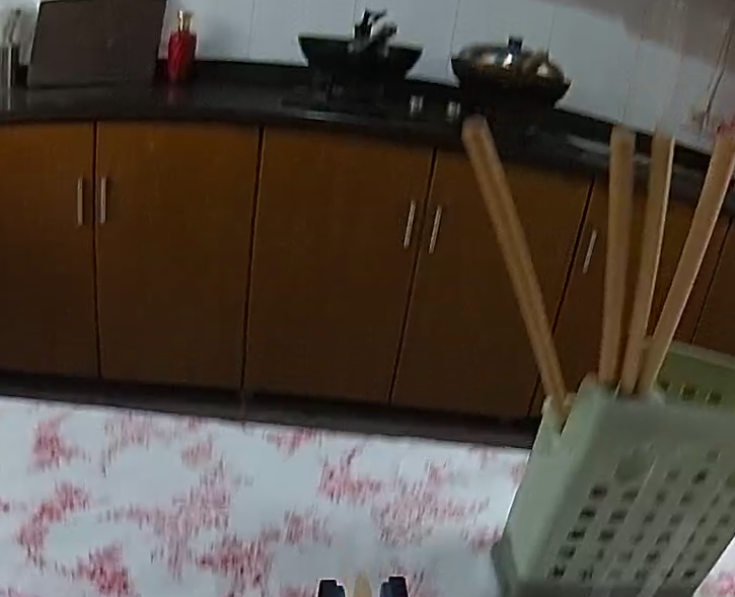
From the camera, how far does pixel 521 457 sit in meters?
0.44

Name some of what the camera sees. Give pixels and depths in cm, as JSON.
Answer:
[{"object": "floral worktop", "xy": [62, 514], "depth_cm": 31.5}]

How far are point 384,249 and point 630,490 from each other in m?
1.20

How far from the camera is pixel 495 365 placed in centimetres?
157.2

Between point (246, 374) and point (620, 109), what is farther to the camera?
point (620, 109)

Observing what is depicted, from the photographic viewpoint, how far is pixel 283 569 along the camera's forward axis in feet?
1.01

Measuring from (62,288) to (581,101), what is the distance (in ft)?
5.29

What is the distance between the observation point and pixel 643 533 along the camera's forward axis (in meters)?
0.28

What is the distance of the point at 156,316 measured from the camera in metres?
1.48

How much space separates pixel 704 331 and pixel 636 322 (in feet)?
5.14

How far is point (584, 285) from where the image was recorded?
150.0 cm

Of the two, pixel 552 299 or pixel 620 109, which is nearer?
pixel 552 299

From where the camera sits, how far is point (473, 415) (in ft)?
5.36

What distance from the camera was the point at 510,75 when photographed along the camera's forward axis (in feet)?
4.90

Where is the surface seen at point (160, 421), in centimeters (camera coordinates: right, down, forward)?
(-14.4, 8.1, 41.2)

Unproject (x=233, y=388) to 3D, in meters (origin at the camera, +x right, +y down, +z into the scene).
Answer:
(-0.342, 0.224, 1.563)

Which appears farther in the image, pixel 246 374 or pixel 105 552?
pixel 246 374

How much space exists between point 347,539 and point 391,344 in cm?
120.3
